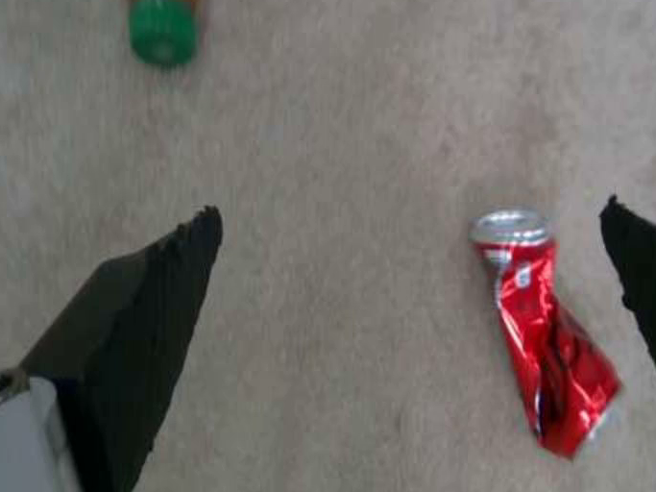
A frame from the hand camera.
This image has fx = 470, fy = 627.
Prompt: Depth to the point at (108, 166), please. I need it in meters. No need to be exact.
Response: About 0.32 m.

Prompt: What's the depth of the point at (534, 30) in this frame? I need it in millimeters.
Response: About 371 mm.

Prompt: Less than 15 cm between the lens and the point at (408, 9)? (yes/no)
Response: No.

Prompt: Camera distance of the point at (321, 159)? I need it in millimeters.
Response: About 332 mm.

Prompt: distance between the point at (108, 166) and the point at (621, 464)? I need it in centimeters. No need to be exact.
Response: About 39 cm.

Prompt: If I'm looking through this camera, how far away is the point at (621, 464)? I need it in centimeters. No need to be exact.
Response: About 32 cm.

